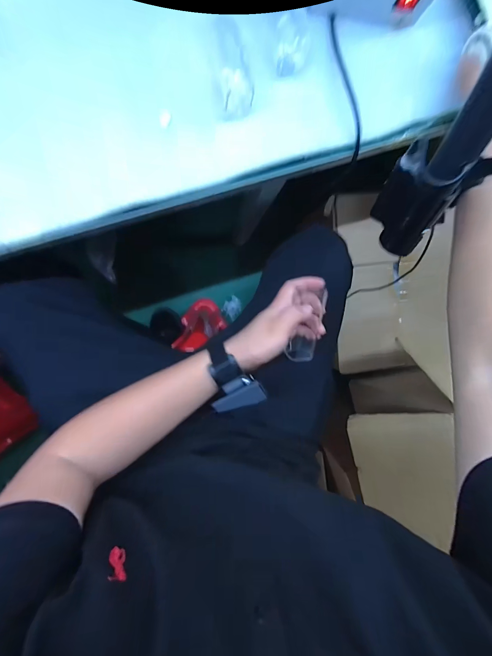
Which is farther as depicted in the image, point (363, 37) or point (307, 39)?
point (363, 37)

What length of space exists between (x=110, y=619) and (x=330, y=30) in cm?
59.9

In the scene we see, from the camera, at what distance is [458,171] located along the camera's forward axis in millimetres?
222

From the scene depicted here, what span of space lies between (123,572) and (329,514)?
17.6 cm

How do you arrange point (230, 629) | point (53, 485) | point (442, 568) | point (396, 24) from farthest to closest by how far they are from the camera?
1. point (396, 24)
2. point (53, 485)
3. point (442, 568)
4. point (230, 629)

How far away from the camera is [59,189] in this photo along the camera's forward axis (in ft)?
2.32

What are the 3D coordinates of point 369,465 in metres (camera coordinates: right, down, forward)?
(0.217, 0.241, 0.523)

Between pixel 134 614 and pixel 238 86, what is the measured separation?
1.529ft

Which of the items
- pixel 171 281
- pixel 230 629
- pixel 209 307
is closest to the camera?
pixel 230 629

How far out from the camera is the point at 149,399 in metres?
0.36

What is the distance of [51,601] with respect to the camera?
0.599 feet

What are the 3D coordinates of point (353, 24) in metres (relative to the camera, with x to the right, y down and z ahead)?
(0.132, -0.372, 0.366)

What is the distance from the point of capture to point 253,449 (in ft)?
1.34

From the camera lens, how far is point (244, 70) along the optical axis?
316mm

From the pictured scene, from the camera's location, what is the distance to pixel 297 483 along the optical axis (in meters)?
0.33

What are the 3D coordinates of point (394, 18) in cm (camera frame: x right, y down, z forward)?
(18.3, -38.0, 36.6)

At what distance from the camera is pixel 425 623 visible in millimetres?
185

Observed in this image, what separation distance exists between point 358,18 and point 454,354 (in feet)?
1.39

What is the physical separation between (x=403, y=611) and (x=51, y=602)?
222mm

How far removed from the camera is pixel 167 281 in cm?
134.9

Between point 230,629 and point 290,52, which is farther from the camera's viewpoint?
point 290,52

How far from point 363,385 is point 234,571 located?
0.67m

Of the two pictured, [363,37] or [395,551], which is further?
[363,37]
